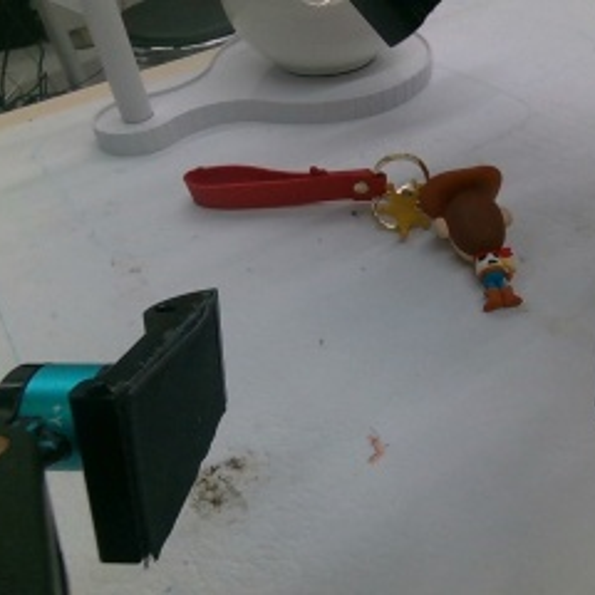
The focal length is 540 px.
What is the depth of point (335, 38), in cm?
34.1
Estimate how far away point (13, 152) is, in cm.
35.4
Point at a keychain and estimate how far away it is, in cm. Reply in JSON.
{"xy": [445, 204], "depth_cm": 25.6}
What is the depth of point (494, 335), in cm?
22.4
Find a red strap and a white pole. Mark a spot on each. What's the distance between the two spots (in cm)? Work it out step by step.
Red strap: pixel (229, 187), depth ~ 28.6 cm
White pole: pixel (105, 26), depth ~ 30.8 cm
Difference across the image ~ 12.5 cm
Depth difference = 30.8 - 28.6 = 2.2 cm
Straight-line distance = sqrt(difference across the image**2 + depth difference**2) = sqrt(12.5**2 + 2.2**2) = 12.7 cm
